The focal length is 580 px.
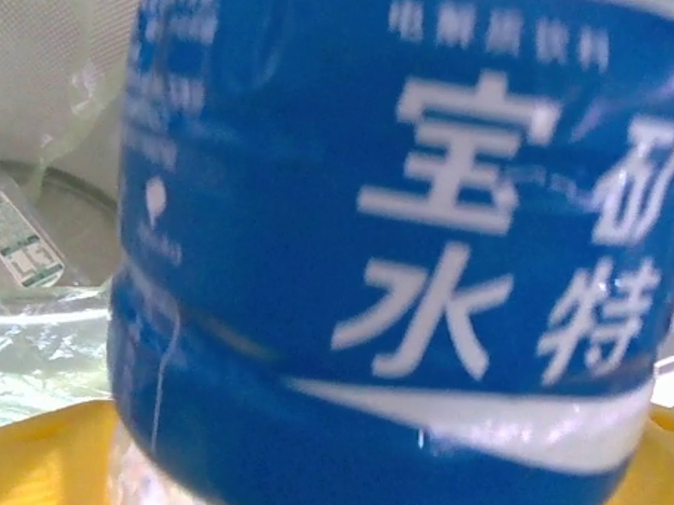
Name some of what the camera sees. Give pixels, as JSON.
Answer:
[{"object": "blue label", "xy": [417, 228]}]

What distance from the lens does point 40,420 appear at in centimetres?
8.6

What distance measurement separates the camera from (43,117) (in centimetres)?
41.3

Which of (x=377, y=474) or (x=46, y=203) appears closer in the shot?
(x=377, y=474)

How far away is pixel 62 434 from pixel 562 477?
64 mm

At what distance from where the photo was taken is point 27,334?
159 mm

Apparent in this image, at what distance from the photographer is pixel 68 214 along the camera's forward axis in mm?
475

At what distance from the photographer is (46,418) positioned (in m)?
0.086

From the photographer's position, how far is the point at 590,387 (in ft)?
0.216

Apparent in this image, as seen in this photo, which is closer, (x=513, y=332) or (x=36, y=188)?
(x=513, y=332)

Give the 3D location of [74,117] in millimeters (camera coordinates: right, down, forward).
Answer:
(-189, -97, 413)

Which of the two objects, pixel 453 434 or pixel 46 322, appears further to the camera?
pixel 46 322

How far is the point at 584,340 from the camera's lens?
0.208 ft

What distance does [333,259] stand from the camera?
5.8cm

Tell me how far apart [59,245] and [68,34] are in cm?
14.4

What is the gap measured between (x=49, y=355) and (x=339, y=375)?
0.130m

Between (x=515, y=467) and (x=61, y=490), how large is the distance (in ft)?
0.194

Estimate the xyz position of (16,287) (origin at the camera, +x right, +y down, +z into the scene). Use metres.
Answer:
(-0.208, 0.022, 0.380)
